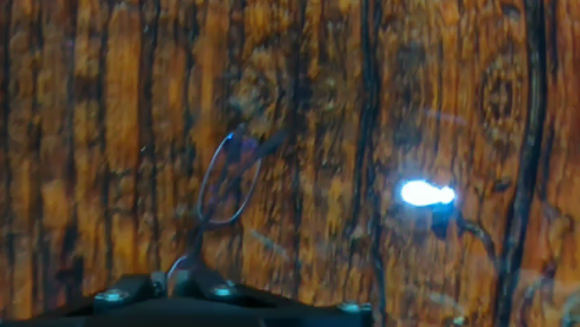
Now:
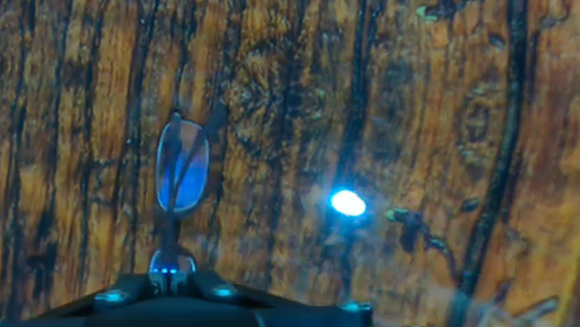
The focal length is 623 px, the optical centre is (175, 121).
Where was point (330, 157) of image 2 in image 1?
[347, 147]
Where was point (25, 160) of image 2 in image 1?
[45, 176]
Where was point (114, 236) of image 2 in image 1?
[137, 245]
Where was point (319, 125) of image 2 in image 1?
[332, 116]
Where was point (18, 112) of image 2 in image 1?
[35, 131]
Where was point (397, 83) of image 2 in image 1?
[410, 66]
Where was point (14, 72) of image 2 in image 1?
[28, 92]
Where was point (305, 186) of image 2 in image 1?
[324, 179]
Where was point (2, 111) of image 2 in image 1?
[19, 131]
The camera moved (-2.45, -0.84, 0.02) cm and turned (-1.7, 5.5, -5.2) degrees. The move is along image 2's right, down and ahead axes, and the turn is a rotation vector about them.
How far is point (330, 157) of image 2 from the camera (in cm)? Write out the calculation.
In image 1: (347, 147)
Lens distortion: small
Corrected for the turn = (347, 147) rotated by (1.7, -5.5, 5.2) degrees = (282, 141)
Shift in x = 282 - 330 = -48 px
Pixels from centre = 282 - 175 = 107 px
Depth = (focal length · move right - pixels from centre · move ahead) / shift = (623 · (-2.45) - 107 · 0.02) / (-48) = (-1526.35 - 2.14) / (-48) = -1528.49 / (-48) = 31.8 cm
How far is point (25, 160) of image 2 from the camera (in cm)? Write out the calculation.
In image 1: (45, 176)
Lens distortion: small
Corrected for the turn = (45, 176) rotated by (1.7, -5.5, 5.2) degrees = (-22, 144)
Shift in x = -22 - 25 = -47 px
Pixels from centre = -22 - 175 = -197 px
Depth = (focal length · move right - pixels from centre · move ahead) / shift = (623 · (-2.45) - (-197) · 0.02) / (-47) = (-1526.35 - (-3.94)) / (-47) = -1522.41 / (-47) = 32.4 cm
